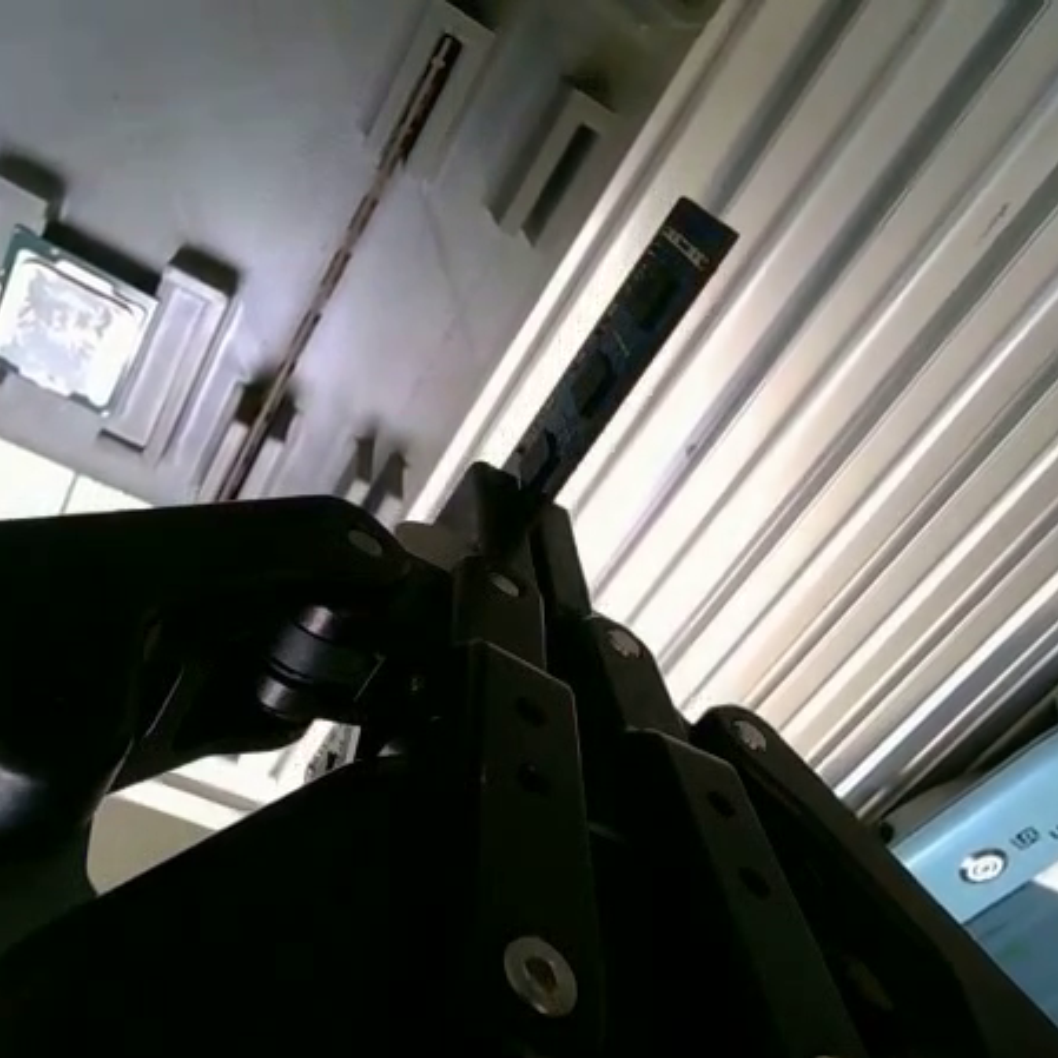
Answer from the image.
Please give distance of the grey holder at column 187, row 349 from the ram at column 625, row 349.
Answer:
15 cm
what length is the ram
Answer:
5 cm
the grey holder vs the ram, which is further away
Answer:
The grey holder
